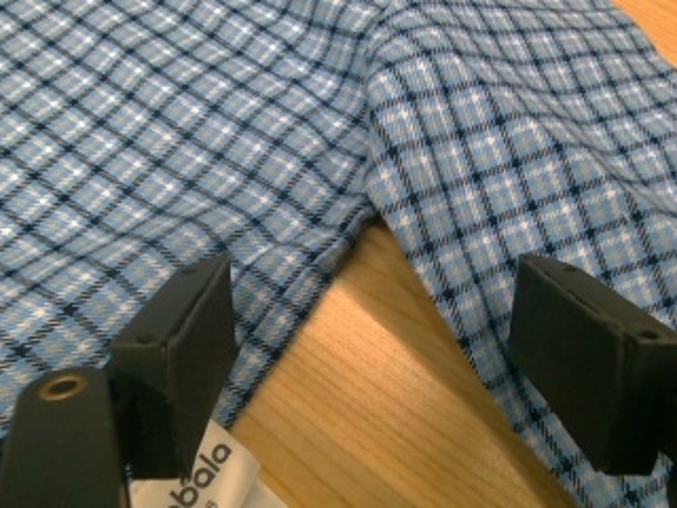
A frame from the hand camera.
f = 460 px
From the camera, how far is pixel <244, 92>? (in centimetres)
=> 13.4 cm
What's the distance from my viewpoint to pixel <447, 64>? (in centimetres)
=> 11.1 cm
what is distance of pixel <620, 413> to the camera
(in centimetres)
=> 6.5 cm
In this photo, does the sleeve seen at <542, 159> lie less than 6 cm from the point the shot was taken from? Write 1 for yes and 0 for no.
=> 0
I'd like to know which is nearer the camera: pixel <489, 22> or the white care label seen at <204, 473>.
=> the white care label seen at <204, 473>
